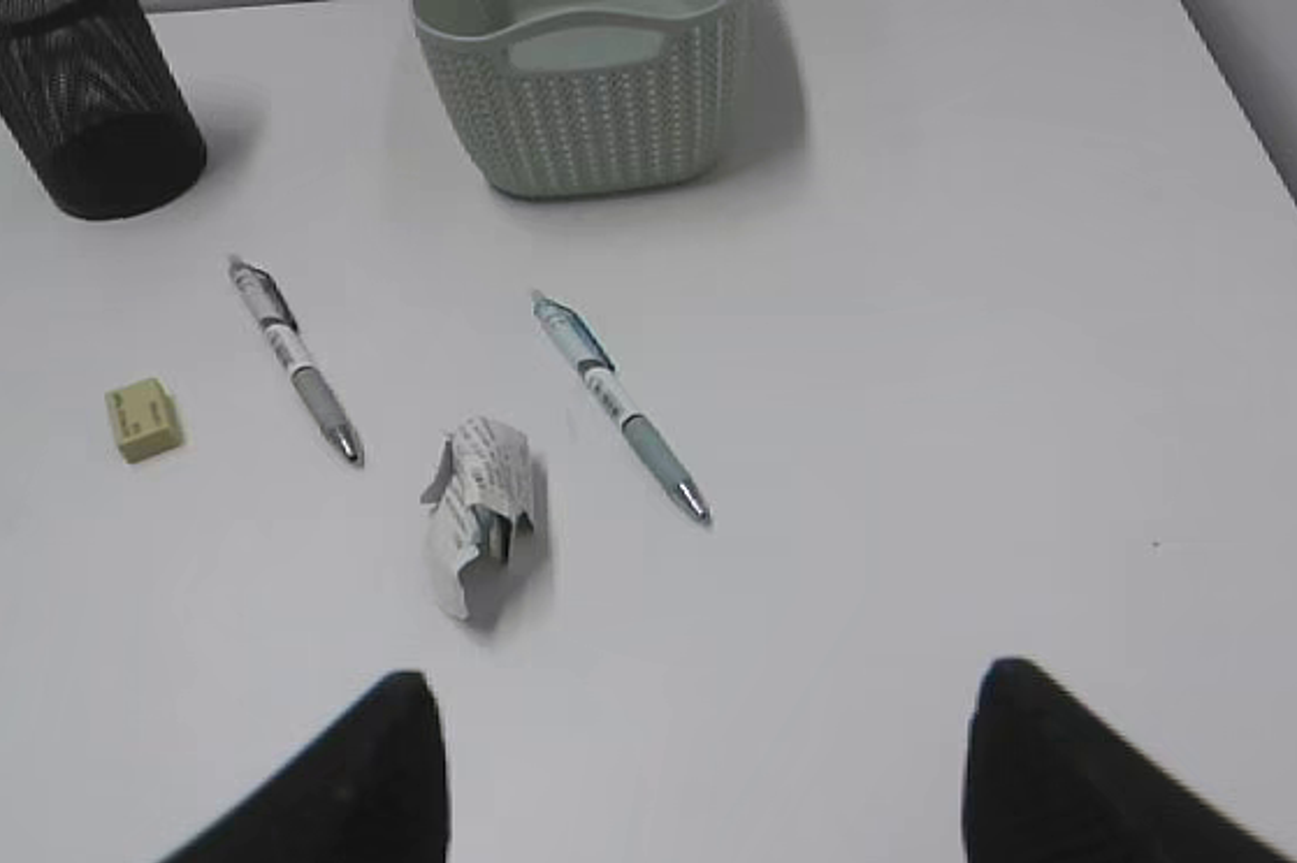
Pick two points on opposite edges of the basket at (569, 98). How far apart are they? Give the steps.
Real size ≈ 12.9 cm
Opposite edges: (442, 98), (736, 98)
Size in the image = 736 − 442 = 294 px
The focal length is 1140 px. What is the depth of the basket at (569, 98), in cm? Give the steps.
Depth = focal length × real size / size in the image = 1140 × 12.9 / 294 = 50.0 cm
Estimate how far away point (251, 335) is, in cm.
49.5
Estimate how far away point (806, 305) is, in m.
0.49
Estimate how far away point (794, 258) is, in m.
0.51
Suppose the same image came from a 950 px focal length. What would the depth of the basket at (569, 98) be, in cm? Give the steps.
Depth = focal length × real size / size in the image = 950 × 12.9 / 294 = 41.7 cm
